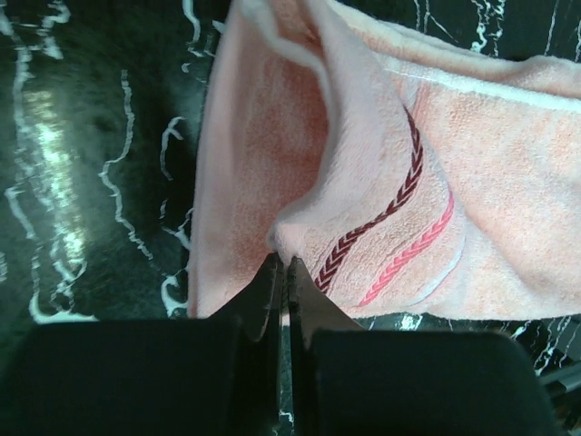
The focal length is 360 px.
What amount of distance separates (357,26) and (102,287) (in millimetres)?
163

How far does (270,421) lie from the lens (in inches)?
3.00

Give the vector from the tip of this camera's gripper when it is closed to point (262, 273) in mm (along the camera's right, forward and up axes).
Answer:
(-8, -30, 2)

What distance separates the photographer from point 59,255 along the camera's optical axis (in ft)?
0.494

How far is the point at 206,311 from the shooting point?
0.517 ft

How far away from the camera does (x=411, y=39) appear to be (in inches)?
6.40

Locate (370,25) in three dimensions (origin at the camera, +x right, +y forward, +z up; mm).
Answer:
(34, 152, 84)

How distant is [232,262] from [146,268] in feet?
0.142

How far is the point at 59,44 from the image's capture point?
0.123m

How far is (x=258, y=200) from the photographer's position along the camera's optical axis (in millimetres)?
157

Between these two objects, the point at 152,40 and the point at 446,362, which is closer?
the point at 446,362

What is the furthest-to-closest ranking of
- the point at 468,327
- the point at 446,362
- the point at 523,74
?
1. the point at 468,327
2. the point at 523,74
3. the point at 446,362

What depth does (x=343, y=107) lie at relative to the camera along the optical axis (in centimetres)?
13.4

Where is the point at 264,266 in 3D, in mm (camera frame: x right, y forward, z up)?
(-10, 128, -16)

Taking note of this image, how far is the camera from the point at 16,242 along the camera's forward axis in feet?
0.467

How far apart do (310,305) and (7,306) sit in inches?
5.58

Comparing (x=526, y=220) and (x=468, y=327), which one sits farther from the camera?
(x=468, y=327)

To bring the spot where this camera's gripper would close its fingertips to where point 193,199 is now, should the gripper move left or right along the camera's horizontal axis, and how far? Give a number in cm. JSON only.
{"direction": "left", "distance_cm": 4.3}

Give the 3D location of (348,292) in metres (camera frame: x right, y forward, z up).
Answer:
(0.026, 0.164, -0.033)

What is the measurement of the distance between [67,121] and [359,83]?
11.2 cm

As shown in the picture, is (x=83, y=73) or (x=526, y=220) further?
(x=526, y=220)

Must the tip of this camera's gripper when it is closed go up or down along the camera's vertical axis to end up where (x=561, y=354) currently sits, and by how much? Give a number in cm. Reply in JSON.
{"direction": "down", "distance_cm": 12.6}

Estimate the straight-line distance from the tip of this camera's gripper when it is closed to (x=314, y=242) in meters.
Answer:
0.015

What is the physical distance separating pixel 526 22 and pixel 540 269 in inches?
6.51

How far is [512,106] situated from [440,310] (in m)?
0.126

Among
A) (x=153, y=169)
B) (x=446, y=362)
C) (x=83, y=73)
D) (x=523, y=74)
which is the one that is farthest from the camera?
(x=523, y=74)

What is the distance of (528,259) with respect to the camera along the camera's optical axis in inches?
9.66
